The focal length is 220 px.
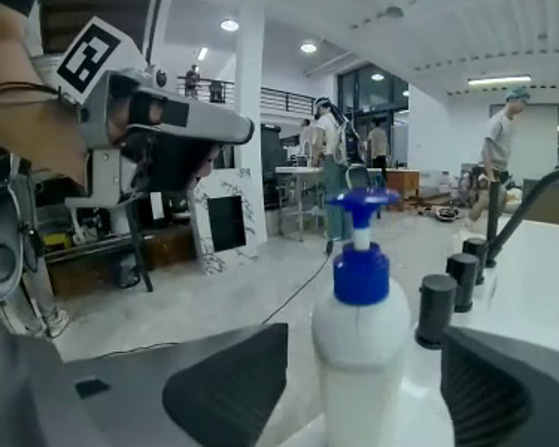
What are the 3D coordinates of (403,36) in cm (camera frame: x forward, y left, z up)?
(238.2, -160.8, 284.6)

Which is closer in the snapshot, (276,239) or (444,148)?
(276,239)

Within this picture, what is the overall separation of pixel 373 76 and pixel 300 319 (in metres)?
8.441

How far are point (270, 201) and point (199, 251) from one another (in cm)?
125.1

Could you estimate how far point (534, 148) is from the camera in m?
2.754

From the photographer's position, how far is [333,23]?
95.12 inches

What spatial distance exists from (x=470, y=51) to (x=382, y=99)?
4.607 meters

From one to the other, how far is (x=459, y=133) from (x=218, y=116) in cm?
651.7

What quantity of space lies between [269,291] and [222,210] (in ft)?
2.462

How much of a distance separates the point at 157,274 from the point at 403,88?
775.2cm

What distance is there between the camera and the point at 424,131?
5.174 meters

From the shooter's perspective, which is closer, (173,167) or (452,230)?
(173,167)

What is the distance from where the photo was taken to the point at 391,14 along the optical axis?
1.625 metres

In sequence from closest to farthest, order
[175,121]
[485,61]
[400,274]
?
[175,121]
[400,274]
[485,61]

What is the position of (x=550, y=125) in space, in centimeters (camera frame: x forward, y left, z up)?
(229.5, -570.8, 226.6)

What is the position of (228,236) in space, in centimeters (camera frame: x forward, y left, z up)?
(195.3, 42.3, -10.5)

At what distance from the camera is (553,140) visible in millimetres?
2311

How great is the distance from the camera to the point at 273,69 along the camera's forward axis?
7.891 meters

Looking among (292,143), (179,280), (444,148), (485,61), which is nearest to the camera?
(179,280)

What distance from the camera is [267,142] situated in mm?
2740

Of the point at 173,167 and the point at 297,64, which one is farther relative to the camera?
the point at 297,64

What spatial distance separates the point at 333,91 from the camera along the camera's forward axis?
325.73 inches

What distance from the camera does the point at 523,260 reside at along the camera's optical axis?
1.784 feet
